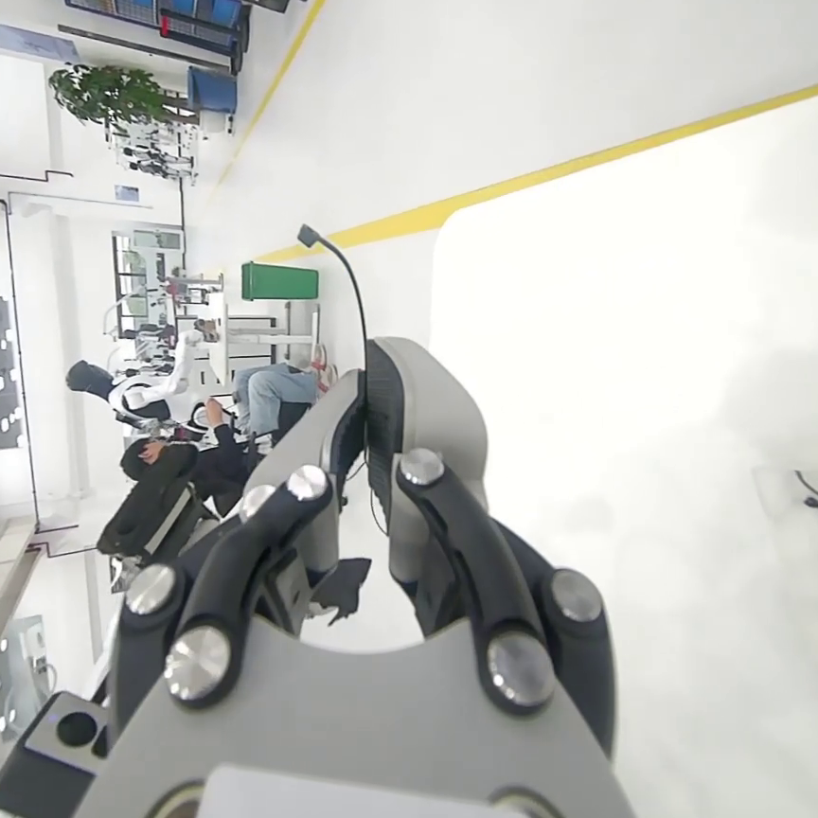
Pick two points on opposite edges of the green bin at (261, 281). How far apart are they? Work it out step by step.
Real span: about 47.8 cm
Opposite edges: (242, 281), (317, 281)
Span in the image = 317 - 242 = 75 px
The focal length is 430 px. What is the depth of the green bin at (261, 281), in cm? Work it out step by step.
Depth = focal length * real span / span in the image = 430 * 47.8 / 75 = 274.1 cm
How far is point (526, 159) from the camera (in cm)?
121.9
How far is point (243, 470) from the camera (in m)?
2.225
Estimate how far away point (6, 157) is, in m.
5.554
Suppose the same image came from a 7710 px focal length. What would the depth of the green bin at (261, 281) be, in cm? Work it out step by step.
Depth = focal length * real span / span in the image = 7710 * 47.8 / 75 = 4913.8 cm
